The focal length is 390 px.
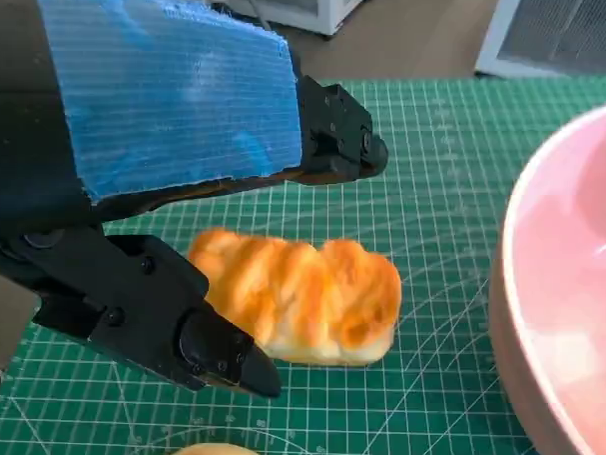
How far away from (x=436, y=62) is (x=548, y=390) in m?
1.356

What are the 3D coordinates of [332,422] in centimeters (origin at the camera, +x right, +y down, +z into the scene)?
(1.5, 9.6, 19.1)

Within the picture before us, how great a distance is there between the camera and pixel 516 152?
0.280m

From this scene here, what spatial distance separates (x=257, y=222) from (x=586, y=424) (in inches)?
7.94

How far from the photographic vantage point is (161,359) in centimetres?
8.3

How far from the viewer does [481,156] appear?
279 mm

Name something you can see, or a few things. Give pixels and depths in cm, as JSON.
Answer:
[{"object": "long bread", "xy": [299, 299], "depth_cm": 18.3}]

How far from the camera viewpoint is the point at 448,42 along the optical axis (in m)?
1.322

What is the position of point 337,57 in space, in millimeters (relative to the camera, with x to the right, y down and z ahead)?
(116, -566, 1303)

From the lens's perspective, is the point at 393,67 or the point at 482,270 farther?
the point at 393,67

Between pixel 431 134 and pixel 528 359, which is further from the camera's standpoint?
pixel 431 134

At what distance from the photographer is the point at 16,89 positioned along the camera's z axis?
0.050m

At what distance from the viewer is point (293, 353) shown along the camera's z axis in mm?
187

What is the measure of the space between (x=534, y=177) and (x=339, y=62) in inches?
49.17

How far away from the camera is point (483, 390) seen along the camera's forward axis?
0.195 meters

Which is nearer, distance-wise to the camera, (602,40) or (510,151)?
(510,151)

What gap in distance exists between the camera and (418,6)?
144.9 centimetres

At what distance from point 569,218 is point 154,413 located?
23.3 centimetres
